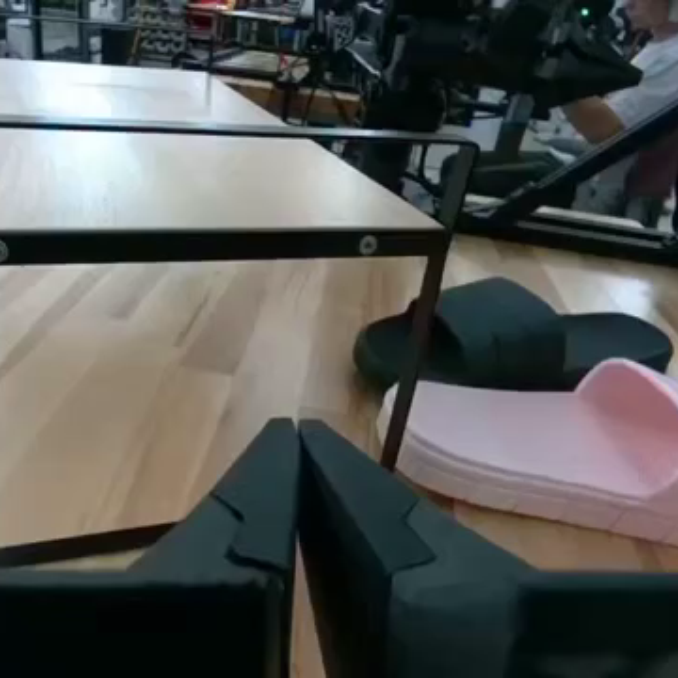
Q1. How much farther forward along the tool axis is the black slide at pixel [503, 345] than the fingertips?
A1. 26.8 cm

Q2. Operator question: is the black slide at pixel [503, 345] on the right of the gripper? (yes/no)
A2. yes

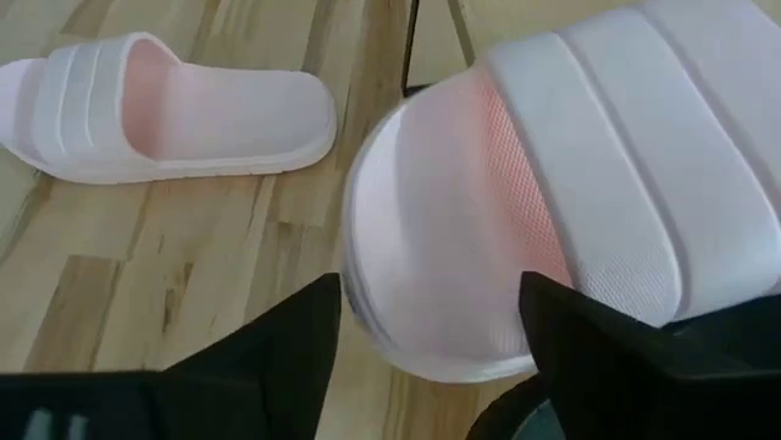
Q3. How much farther forward along the tool axis is the pink slide at pixel [120, 115] than the fingertips?
A3. 16.2 cm

Q4. Operator question: is the pink slide at pixel [120, 115] on the right of the gripper? (yes/no)
A4. no

